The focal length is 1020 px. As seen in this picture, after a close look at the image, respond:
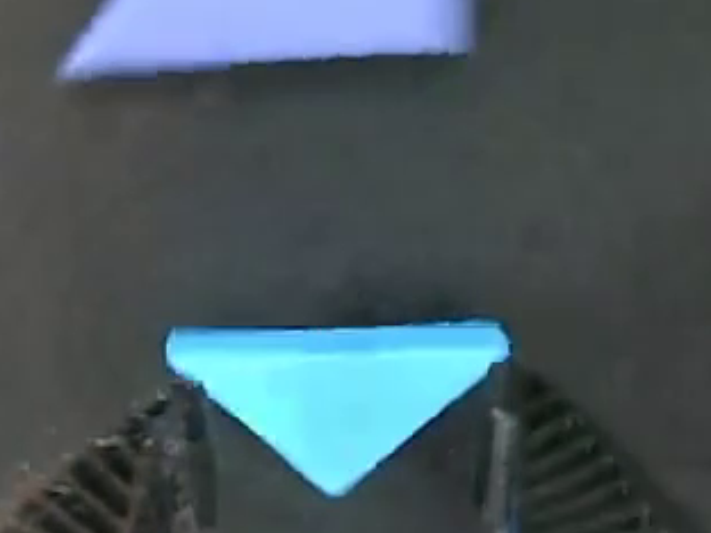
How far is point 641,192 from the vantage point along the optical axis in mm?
144

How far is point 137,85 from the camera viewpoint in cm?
13.2

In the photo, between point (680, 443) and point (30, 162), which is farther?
point (680, 443)

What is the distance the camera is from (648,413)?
6.20 inches

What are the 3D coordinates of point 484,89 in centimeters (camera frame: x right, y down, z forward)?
(1.7, -2.3, 13.6)

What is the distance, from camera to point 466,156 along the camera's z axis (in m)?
0.139

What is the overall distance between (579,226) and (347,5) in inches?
1.83

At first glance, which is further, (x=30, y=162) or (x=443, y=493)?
(x=443, y=493)

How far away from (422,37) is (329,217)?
2.9 cm

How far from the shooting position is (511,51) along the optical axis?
0.135 m

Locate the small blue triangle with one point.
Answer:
(338, 370)

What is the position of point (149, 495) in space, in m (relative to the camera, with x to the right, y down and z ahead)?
(-0.022, 0.024, 0.107)

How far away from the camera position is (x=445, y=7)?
0.412 ft

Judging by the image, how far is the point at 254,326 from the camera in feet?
0.479

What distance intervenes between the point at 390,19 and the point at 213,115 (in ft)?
0.088

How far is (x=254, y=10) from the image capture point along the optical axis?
0.124m

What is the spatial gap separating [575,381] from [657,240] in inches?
0.96
